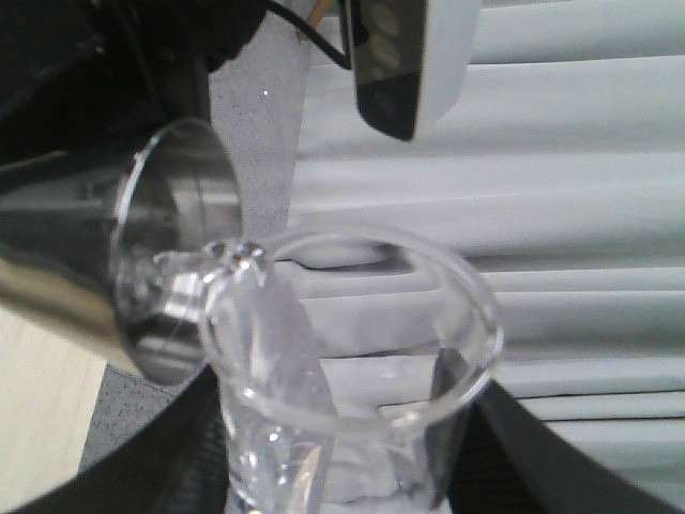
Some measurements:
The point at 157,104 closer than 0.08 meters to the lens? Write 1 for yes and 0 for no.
0
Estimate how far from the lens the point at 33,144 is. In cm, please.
13.2 centimeters
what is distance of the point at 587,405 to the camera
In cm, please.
56.5 centimeters
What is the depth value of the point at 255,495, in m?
0.086 meters
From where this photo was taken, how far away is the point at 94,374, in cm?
33.9 centimeters
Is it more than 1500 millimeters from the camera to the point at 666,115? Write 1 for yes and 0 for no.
0
